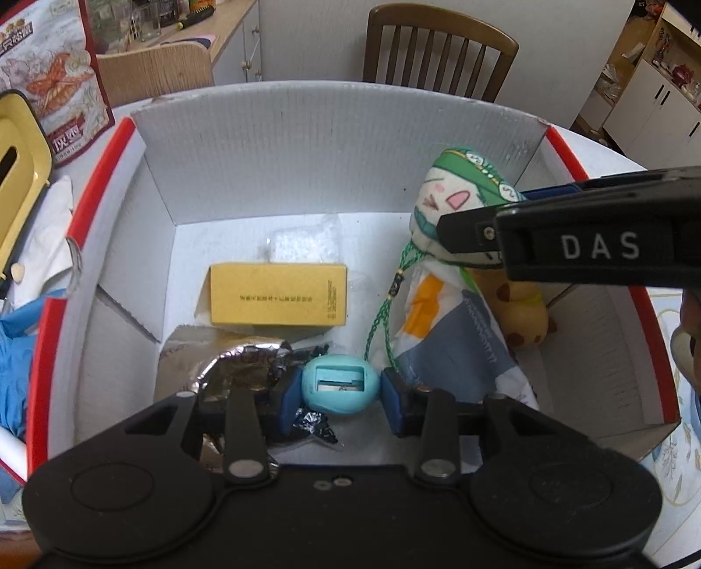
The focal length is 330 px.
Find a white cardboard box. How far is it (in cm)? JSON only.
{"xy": [272, 144], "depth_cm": 18.5}
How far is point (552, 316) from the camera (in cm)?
19.8
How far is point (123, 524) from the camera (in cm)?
3.6
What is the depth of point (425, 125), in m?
0.182
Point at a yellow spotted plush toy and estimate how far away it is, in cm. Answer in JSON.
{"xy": [526, 320], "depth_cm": 18.0}
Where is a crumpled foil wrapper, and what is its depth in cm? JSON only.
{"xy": [237, 370], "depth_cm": 13.8}
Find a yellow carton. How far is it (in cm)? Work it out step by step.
Pixel: (278, 295)
Edges: (207, 294), (346, 295)
Span in the image = sqrt((346 - 207)^2 + (295 - 294)^2) = 139 px
Physical span ≈ 7.0 cm
Depth = focal length * physical span / span in the image = 330 * 7.0 / 139 = 16.6 cm
